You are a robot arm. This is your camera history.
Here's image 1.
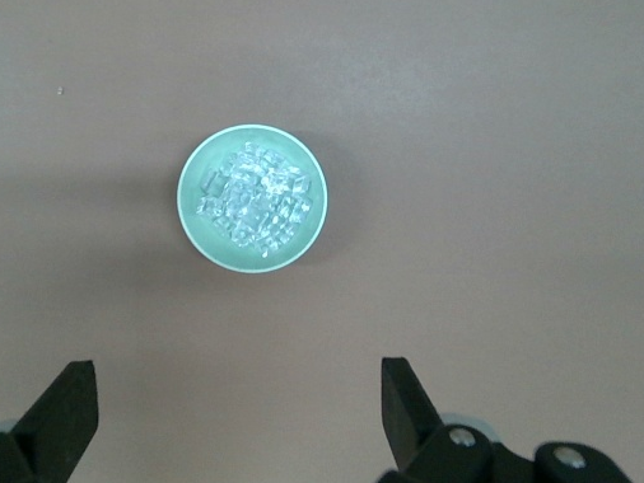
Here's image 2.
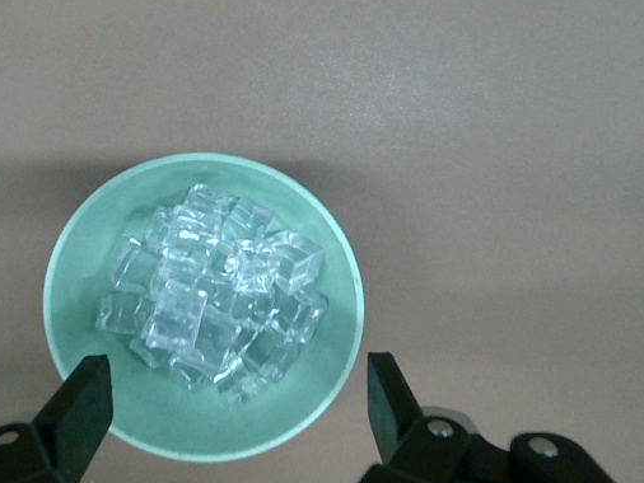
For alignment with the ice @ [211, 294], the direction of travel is left.
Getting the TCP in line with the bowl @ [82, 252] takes seven centimetres to the left and three centimetres up.
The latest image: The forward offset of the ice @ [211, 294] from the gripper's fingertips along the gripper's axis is seven centimetres.
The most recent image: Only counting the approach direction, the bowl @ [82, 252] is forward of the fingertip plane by six centimetres.
